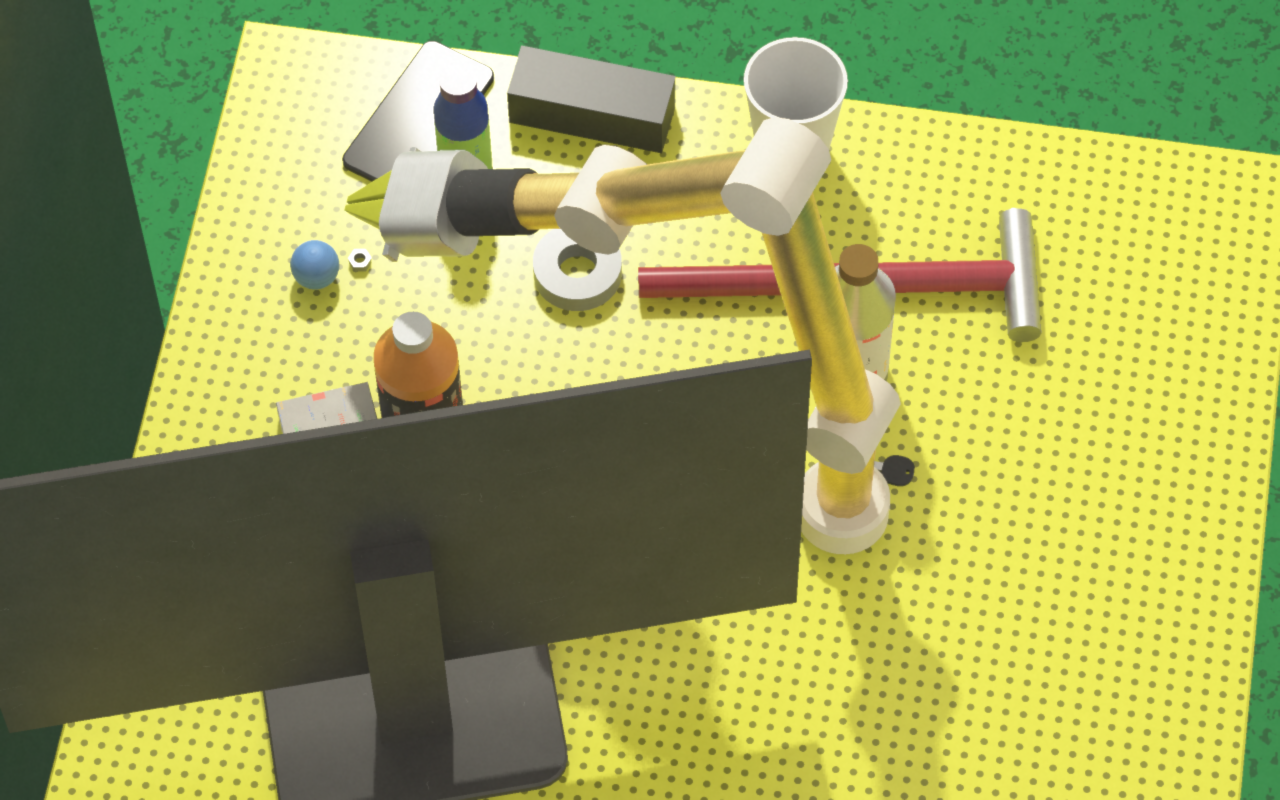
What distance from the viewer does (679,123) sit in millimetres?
3159

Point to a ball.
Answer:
(314,264)

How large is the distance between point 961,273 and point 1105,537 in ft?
0.820

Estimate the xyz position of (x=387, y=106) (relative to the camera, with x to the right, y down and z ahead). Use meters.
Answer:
(-0.209, -0.243, 3.159)

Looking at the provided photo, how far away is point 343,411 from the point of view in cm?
299.5

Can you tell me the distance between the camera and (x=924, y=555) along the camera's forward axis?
2.960m

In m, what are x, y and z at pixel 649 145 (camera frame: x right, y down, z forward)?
(0.008, -0.209, 3.138)

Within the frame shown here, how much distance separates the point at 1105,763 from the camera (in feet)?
9.426

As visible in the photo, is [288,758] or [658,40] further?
[658,40]

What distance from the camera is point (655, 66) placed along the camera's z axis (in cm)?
414.4

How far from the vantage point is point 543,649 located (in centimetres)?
291.2

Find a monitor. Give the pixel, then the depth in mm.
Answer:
[404,571], 2644 mm

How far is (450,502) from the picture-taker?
2618mm

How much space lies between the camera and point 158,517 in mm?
2562

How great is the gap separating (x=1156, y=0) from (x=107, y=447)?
1328 millimetres

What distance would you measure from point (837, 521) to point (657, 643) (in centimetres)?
16.7

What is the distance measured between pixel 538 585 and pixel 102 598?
0.317m

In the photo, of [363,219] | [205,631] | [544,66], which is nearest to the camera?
[205,631]
